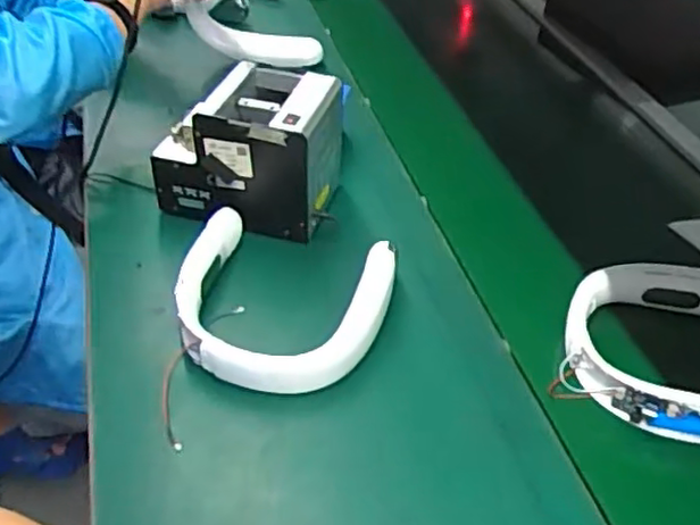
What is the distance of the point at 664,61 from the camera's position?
1357 millimetres

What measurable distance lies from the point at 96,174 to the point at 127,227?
115 mm

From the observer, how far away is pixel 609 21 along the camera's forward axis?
138.4 centimetres

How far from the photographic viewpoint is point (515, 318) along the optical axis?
91.3 cm

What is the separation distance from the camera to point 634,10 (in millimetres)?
1379

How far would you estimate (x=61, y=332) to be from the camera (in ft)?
3.449

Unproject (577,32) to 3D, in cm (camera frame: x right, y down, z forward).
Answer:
(43.9, -44.4, 140.1)

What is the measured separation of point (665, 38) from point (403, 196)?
0.735 meters

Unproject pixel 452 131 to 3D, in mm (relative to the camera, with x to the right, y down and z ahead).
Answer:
(157, -201, 1118)

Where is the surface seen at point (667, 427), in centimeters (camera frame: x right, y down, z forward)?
(29.1, 15.2, 66.3)

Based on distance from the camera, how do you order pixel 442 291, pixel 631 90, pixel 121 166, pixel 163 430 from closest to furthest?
pixel 163 430
pixel 442 291
pixel 121 166
pixel 631 90

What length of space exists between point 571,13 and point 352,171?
68.5 cm

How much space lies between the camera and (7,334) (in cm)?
104.2

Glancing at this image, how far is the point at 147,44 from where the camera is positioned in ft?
3.948

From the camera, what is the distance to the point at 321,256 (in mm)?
842

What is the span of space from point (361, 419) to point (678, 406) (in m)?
0.286

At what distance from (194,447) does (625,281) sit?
47.9 centimetres

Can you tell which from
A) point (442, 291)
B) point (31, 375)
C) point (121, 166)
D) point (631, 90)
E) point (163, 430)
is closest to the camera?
point (163, 430)

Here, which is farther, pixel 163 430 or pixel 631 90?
pixel 631 90

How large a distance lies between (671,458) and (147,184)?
66.8cm

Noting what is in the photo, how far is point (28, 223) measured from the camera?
1.063 m

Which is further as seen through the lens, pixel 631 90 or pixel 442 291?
pixel 631 90
